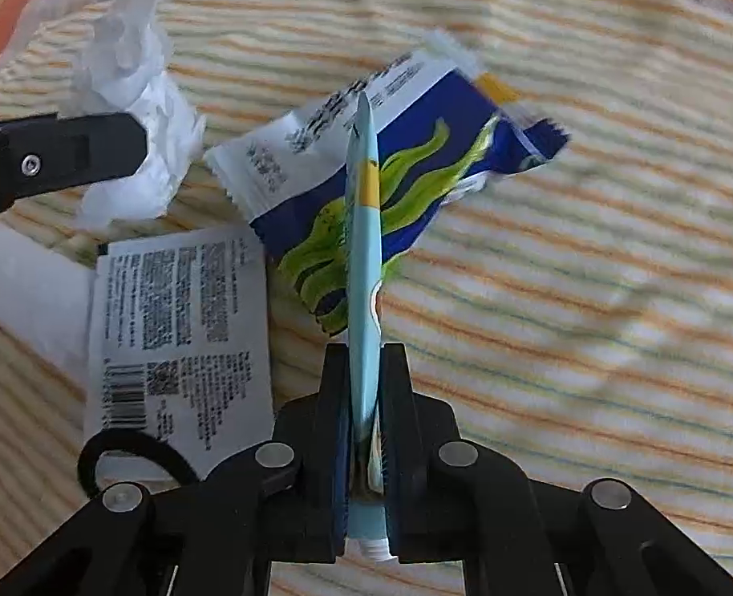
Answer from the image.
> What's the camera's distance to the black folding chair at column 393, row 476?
no black folding chair visible
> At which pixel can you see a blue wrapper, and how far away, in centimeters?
column 415, row 180, 13cm
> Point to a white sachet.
column 183, row 332
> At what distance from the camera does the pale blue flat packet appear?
around 10cm
